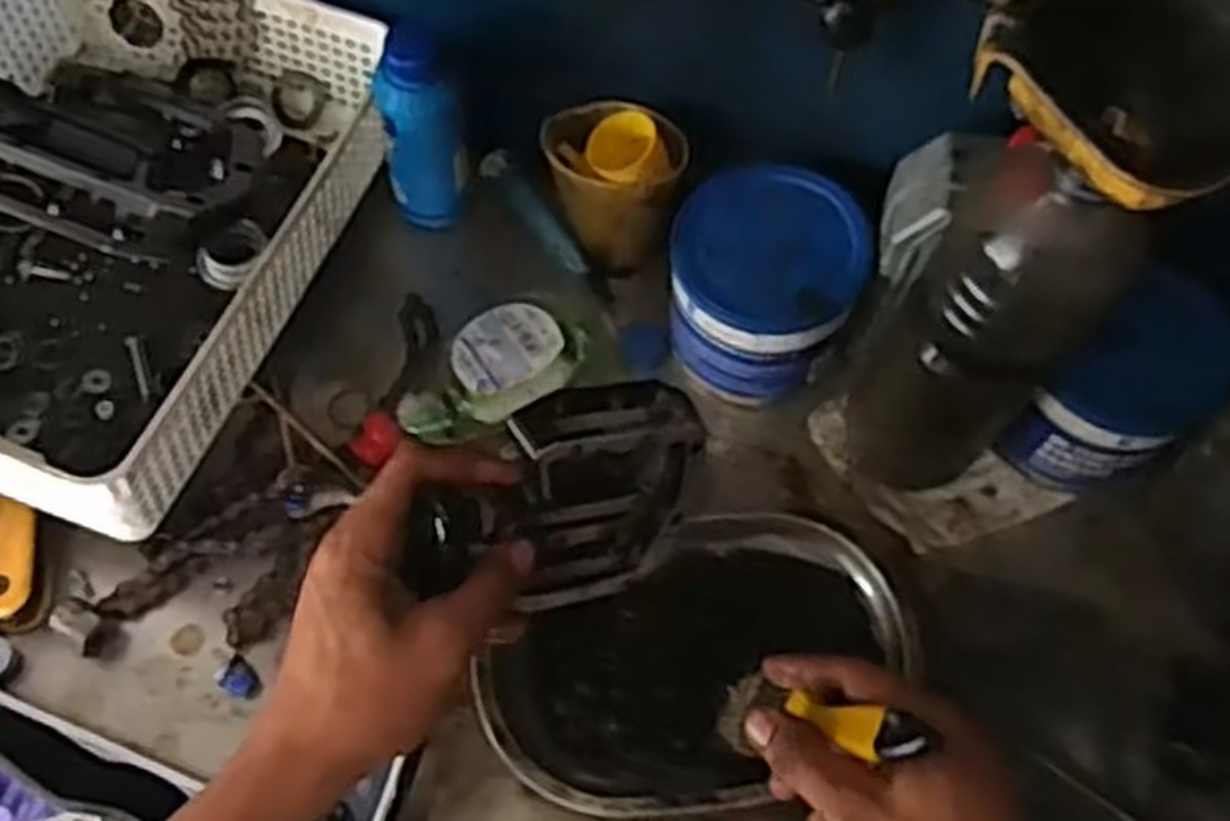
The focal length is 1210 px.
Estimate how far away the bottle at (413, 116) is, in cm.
70.6
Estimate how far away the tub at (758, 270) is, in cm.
68.4
